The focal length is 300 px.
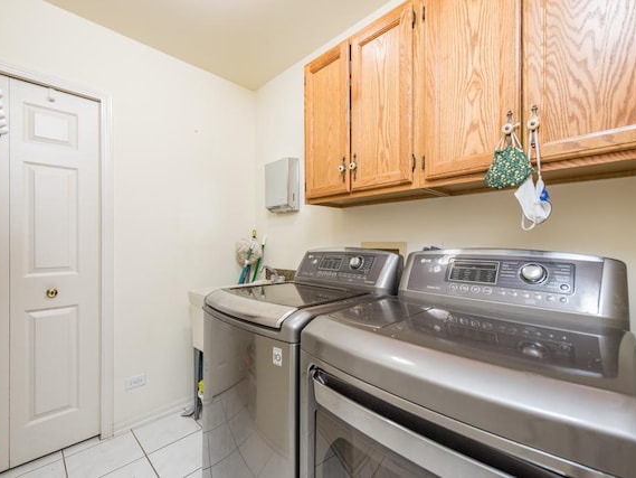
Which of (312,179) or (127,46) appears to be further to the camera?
(127,46)

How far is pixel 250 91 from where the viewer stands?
2705 mm

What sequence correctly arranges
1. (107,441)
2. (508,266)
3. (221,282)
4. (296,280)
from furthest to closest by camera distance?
(221,282) → (107,441) → (296,280) → (508,266)

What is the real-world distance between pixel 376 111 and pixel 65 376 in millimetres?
2326

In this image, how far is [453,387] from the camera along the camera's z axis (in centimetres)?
53

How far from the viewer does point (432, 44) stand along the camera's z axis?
1.14m

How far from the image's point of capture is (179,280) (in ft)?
7.44

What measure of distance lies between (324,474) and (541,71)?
52.3 inches

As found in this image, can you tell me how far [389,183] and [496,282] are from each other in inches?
23.1

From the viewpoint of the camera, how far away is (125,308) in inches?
80.2

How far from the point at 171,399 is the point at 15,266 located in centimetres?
128

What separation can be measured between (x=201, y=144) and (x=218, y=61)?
24.9 inches

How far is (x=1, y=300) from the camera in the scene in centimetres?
168

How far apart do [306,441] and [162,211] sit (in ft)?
6.26

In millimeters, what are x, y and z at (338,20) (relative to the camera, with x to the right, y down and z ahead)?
(130, -1364, 1862)

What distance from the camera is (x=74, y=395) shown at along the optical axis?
1880mm

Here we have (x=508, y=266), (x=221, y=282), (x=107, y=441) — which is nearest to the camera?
(x=508, y=266)

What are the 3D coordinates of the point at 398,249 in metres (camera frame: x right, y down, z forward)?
(0.44, 0.06, 1.61)

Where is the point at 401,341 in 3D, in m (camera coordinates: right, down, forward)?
(0.19, 0.23, 0.65)

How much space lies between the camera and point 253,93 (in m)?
2.72

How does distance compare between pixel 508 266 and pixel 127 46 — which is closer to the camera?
pixel 508 266

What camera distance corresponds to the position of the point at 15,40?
1.70 metres

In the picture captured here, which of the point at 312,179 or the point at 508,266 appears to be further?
the point at 312,179
